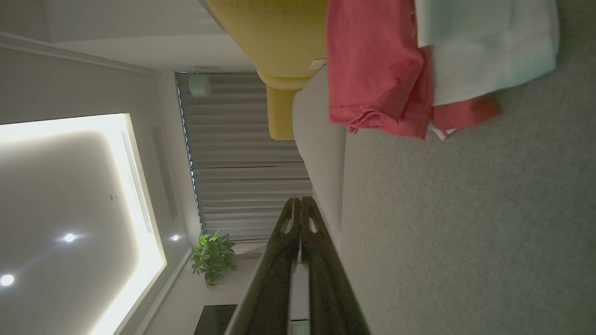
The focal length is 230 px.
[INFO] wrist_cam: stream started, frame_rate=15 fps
<question>Given 2 m, is point (199,303) nearer the camera than that? Answer yes or no.</question>
<answer>No</answer>
<question>Say which is nearer to the lens: the red garment located at (373,69) or the mint cloth located at (484,47).</question>
<answer>That's the mint cloth.</answer>
<question>Tell me how far into the scene point (134,262) sits, measured from the camera. Use metres.</question>
<answer>Depth: 2.76 m.</answer>
<question>Estimate depth: point (401,57). Use metres.</question>
<answer>I'd estimate 0.14 m.</answer>
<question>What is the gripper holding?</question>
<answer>The gripper isn't holding anything.</answer>
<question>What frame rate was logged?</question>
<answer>15 fps</answer>
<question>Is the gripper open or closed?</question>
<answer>It looks closed.</answer>
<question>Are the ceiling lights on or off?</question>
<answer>They are on.</answer>
